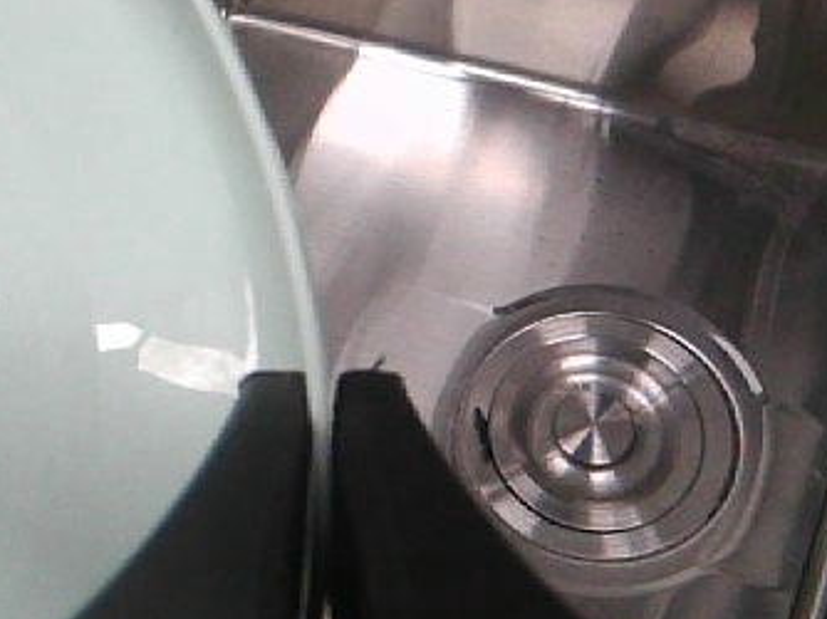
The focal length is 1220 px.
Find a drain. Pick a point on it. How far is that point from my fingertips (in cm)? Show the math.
Where the fingertips would meet: pixel (327, 453), depth ≈ 12.0 cm
Drain: pixel (600, 414), depth ≈ 51.6 cm
Ahead = object depth - fingertip depth = 51.6 - 12.0 = 39.6 cm
Right of the fingertips ≈ 11.5 cm
Down from the fingertips ≈ 8.3 cm
Total distance = sqrt(ahead^2 + right^2 + down^2) = sqrt(39.6^2 + 11.5^2 + 8.3^2) = 42.1 cm
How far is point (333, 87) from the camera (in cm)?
66.7
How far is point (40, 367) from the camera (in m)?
0.162
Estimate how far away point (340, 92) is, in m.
0.663
